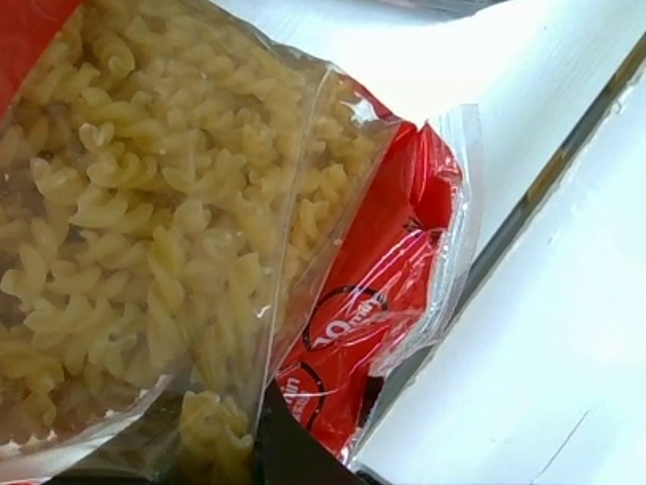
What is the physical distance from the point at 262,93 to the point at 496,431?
1.200 ft

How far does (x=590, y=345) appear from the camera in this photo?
0.465 metres

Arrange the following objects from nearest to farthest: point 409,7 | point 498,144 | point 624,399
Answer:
point 409,7, point 498,144, point 624,399

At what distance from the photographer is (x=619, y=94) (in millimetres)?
437

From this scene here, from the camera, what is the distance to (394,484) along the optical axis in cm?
40.8

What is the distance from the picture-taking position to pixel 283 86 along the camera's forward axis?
14.9 centimetres

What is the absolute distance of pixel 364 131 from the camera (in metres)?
0.157

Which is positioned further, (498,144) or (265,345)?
(498,144)

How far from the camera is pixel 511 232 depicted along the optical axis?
0.417m

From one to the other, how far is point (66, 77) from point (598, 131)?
0.390 m

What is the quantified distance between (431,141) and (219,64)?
2.34 inches

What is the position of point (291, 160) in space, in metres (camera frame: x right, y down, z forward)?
(-0.007, -0.017, 0.136)

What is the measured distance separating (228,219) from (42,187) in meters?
0.034

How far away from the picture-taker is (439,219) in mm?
162

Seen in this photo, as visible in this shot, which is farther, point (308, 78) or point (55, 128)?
point (308, 78)

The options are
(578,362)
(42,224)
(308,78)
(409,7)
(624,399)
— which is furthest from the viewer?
(624,399)

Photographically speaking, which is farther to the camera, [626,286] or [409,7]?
[626,286]

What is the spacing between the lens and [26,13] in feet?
0.393

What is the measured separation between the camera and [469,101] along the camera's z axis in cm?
38.7

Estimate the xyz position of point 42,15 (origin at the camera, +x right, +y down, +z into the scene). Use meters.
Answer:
(-0.055, -0.045, 0.121)

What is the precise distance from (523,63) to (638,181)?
128mm

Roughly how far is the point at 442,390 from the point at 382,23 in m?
0.227

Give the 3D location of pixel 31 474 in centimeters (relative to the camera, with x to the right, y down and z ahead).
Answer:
(-4.8, 3.8, 9.5)
